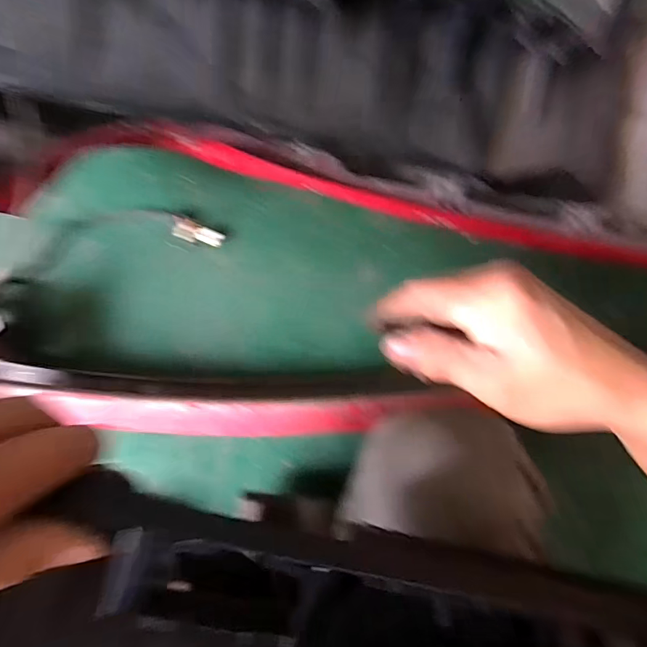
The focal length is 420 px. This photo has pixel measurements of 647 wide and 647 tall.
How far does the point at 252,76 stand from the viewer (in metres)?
0.37

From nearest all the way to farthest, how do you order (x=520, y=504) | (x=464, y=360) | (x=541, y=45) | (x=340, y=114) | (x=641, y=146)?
1. (x=464, y=360)
2. (x=520, y=504)
3. (x=340, y=114)
4. (x=541, y=45)
5. (x=641, y=146)

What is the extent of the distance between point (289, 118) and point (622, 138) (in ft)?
2.01

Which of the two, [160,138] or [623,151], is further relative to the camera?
[623,151]

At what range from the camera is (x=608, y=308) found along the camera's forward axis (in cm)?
71.0

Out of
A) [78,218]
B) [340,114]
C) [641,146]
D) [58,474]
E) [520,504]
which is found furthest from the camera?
[641,146]

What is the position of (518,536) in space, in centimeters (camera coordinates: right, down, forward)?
(13.2, 14.4, 28.4)

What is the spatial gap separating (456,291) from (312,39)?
310 mm

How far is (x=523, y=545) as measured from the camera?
284mm

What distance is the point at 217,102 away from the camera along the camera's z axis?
1.200 ft

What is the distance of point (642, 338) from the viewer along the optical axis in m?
0.66

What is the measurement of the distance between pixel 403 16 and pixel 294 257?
32.2 cm

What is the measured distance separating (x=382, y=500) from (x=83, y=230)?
0.51 m

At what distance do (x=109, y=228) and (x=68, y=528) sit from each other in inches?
19.84

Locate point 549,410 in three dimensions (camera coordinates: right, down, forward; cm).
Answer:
(11.0, 4.2, 20.2)

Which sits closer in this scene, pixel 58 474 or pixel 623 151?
pixel 58 474

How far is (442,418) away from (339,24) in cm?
36.5

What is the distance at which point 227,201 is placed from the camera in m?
0.61

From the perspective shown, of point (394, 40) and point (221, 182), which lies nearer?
point (394, 40)

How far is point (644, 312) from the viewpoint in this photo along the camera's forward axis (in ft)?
2.13

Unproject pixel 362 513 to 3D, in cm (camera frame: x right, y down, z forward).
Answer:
(2.9, 14.0, 31.2)

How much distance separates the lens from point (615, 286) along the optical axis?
2.253 ft

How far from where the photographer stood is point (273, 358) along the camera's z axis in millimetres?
633
